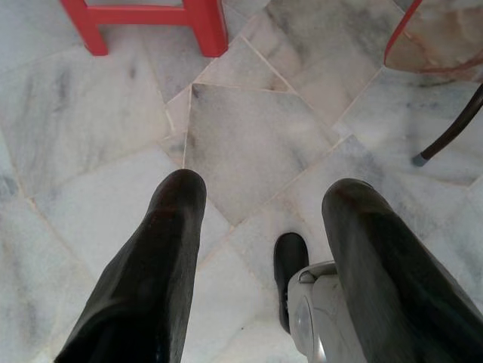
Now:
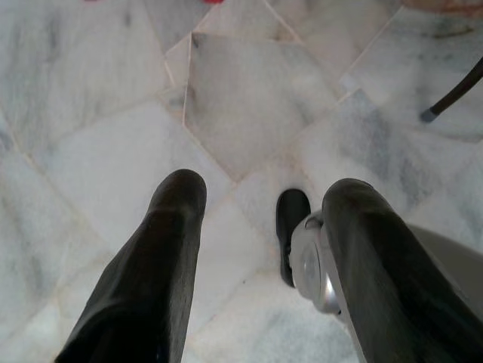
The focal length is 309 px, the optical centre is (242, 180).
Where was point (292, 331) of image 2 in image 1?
out of view
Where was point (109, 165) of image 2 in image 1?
[109, 210]
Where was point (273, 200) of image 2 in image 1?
[271, 244]
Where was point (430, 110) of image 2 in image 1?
[421, 155]
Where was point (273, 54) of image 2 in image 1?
[269, 103]
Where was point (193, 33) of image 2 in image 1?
[193, 84]
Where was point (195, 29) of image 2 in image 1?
[195, 81]
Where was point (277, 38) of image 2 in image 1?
[272, 88]
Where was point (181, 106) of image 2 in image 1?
[181, 152]
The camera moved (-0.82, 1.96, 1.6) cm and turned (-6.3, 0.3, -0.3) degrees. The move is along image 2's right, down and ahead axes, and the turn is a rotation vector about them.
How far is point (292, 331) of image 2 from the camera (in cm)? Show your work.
Match in image 1: out of view, so can't triangulate
Depth ≈ 60.9 cm
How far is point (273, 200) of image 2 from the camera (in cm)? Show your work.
Match in image 1: (271, 244)
Lens distortion: small
With the camera's turn undone = (271, 244) rotated by (6.3, -0.3, 0.3) degrees = (269, 209)
Parallax in y = 209 − 200 = 9 px, too small to triangulate
Depth ≈ 63.0 cm
